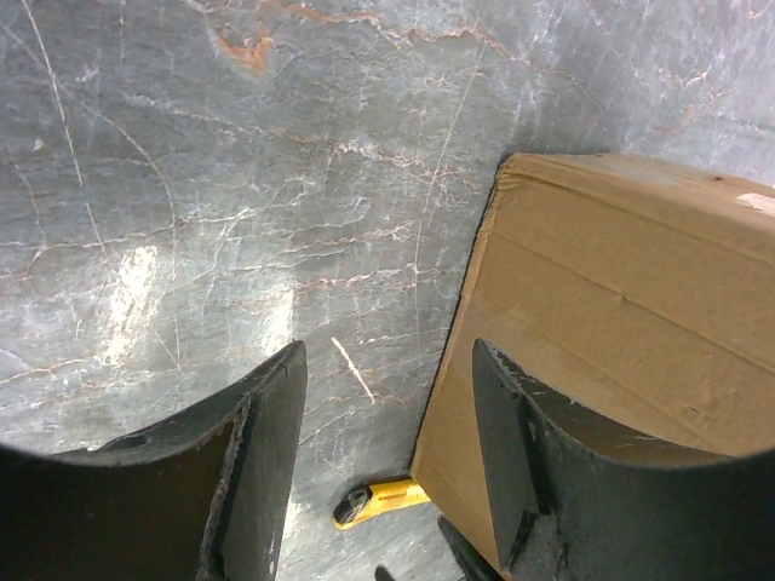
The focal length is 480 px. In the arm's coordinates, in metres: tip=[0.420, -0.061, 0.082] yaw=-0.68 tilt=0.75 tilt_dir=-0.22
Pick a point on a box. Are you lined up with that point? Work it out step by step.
Box: at (620, 277)
Going straight down, the gripper lands at: (275, 267)
Offset right in the picture ≈ 0.128 m
Offset up in the picture ≈ -0.016 m
Picture right, in the arm's axes = (cos(yaw), sin(yaw)) = (cos(-0.68), sin(-0.68)) = (0.778, -0.629)
Picture up, in the arm's axes = (-sin(yaw), cos(yaw)) = (0.629, 0.778)
Move = offset right * picture right + offset up * picture up = 0.128 * (0.778, -0.629) + (-0.016) * (0.629, 0.778) = (0.090, -0.093) m
Goal = tip + move = (0.420, -0.061) + (0.090, -0.093) = (0.510, -0.154) m
Distance to move = sqrt(0.090^2 + (-0.093)^2) = 0.129 m
Lined up (within 0.02 m)? 0.129 >= 0.02, so no
